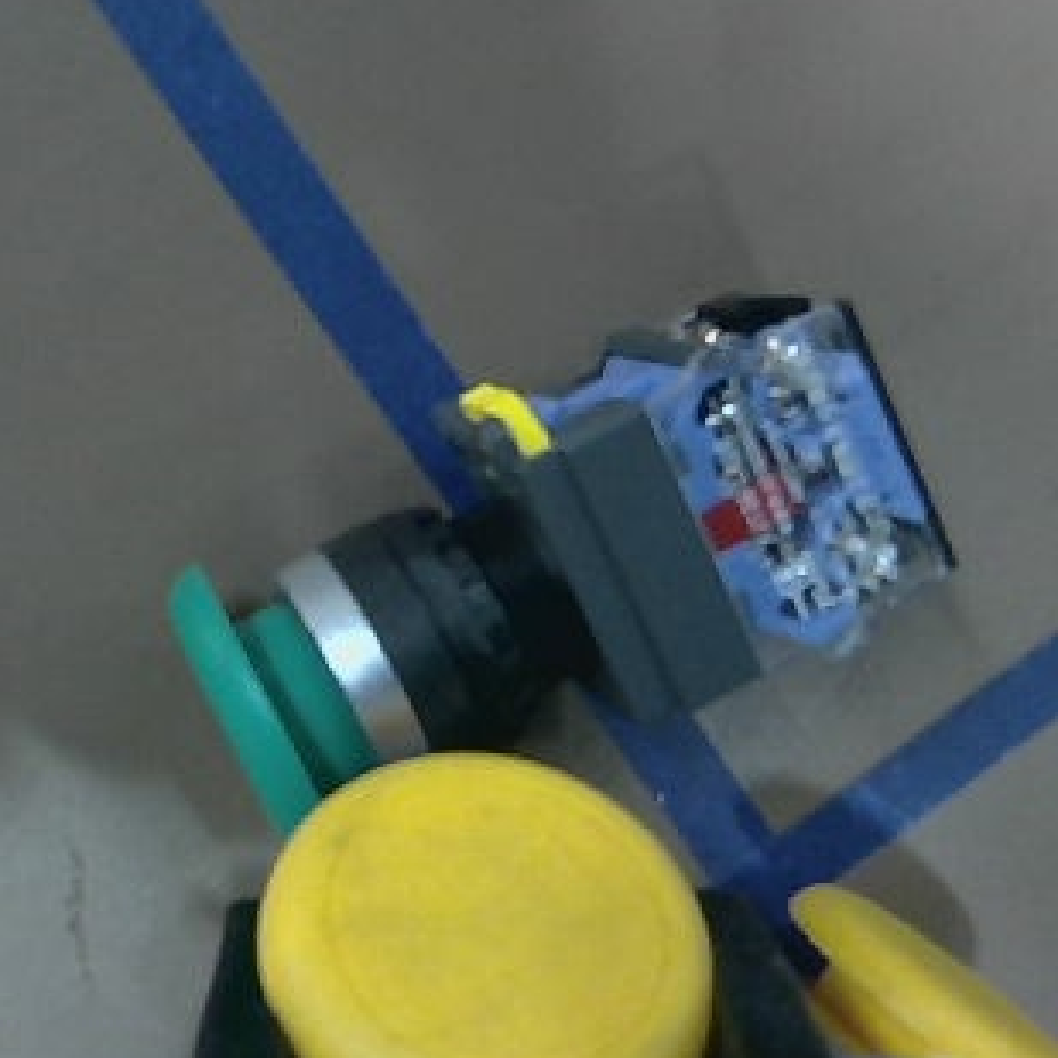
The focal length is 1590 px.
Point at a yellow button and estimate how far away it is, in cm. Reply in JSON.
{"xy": [481, 946], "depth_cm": 13.3}
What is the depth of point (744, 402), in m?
0.167
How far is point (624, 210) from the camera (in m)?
0.188
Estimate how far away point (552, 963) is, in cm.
13.2
